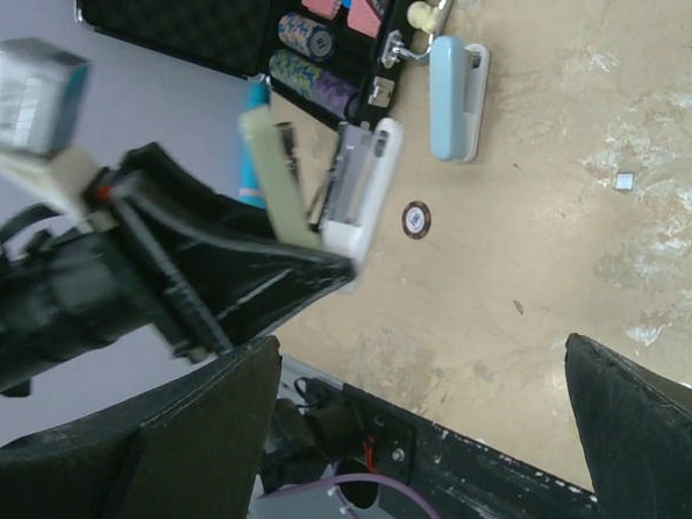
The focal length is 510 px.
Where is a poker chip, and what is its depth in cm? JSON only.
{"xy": [415, 212], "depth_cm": 53.1}
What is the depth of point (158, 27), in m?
0.594
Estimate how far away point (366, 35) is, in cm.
54.1
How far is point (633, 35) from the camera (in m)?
0.371
